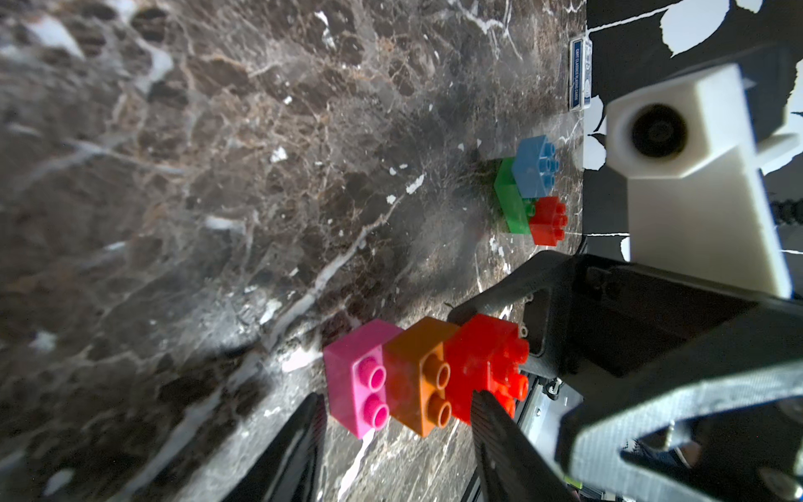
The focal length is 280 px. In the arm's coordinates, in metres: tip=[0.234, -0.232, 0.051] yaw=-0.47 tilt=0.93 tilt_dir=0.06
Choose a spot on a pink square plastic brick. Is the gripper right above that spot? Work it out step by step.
Pink square plastic brick: at (354, 382)
Spot straight below the gripper: (355, 382)
Error right in the picture ≈ 0.000 m
Error up in the picture ≈ 0.001 m
Picture right, in the arm's axes = (cos(yaw), sin(yaw)) = (cos(-0.47), sin(-0.47)) = (0.892, -0.453)
Picture up, in the arm's axes = (-sin(yaw), cos(yaw)) = (0.453, 0.892)
Move = error right · picture right + error up · picture up = 0.000 · (0.892, -0.453) + 0.001 · (0.453, 0.892) = (0.000, 0.001) m
New position = tip + move = (0.234, -0.232) + (0.000, 0.001) = (0.234, -0.231) m
Distance to move = √(0.000² + 0.001²) = 0.001 m
Lined up (within 0.02 m)? 0.001 < 0.02, so yes
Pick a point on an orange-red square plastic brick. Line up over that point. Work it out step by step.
Orange-red square plastic brick: at (482, 361)
Spot straight below the gripper: (355, 382)
Error right in the picture ≈ 0.025 m
Error up in the picture ≈ 0.011 m
Picture right, in the arm's axes = (cos(yaw), sin(yaw)) = (cos(-0.47), sin(-0.47)) = (0.892, -0.453)
Picture up, in the arm's axes = (-sin(yaw), cos(yaw)) = (0.453, 0.892)
Move = error right · picture right + error up · picture up = 0.025 · (0.892, -0.453) + 0.011 · (0.453, 0.892) = (0.027, -0.002) m
New position = tip + move = (0.234, -0.232) + (0.027, -0.002) = (0.261, -0.234) m
Distance to move = √(0.027² + (-0.002)²) = 0.027 m
Lined up already (within 0.02 m)? 0.027 ≥ 0.02, so no
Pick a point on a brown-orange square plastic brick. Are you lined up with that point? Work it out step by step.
Brown-orange square plastic brick: at (415, 375)
Spot straight below the gripper: (355, 382)
Error right in the picture ≈ 0.011 m
Error up in the picture ≈ 0.005 m
Picture right, in the arm's axes = (cos(yaw), sin(yaw)) = (cos(-0.47), sin(-0.47)) = (0.892, -0.453)
Picture up, in the arm's axes = (-sin(yaw), cos(yaw)) = (0.453, 0.892)
Move = error right · picture right + error up · picture up = 0.011 · (0.892, -0.453) + 0.005 · (0.453, 0.892) = (0.012, -0.001) m
New position = tip + move = (0.234, -0.232) + (0.012, -0.001) = (0.246, -0.233) m
Distance to move = √(0.012² + (-0.001)²) = 0.012 m
Lined up (within 0.02 m)? 0.012 < 0.02, so yes
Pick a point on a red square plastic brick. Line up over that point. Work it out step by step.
Red square plastic brick: at (548, 219)
Spot straight below the gripper: (355, 382)
Error right in the picture ≈ 0.212 m
Error up in the picture ≈ 0.063 m
Picture right, in the arm's axes = (cos(yaw), sin(yaw)) = (cos(-0.47), sin(-0.47)) = (0.892, -0.453)
Picture up, in the arm's axes = (-sin(yaw), cos(yaw)) = (0.453, 0.892)
Move = error right · picture right + error up · picture up = 0.212 · (0.892, -0.453) + 0.063 · (0.453, 0.892) = (0.218, -0.040) m
New position = tip + move = (0.234, -0.232) + (0.218, -0.040) = (0.452, -0.272) m
Distance to move = √(0.218² + (-0.040)²) = 0.222 m
Lined up already (within 0.02 m)? 0.222 ≥ 0.02, so no
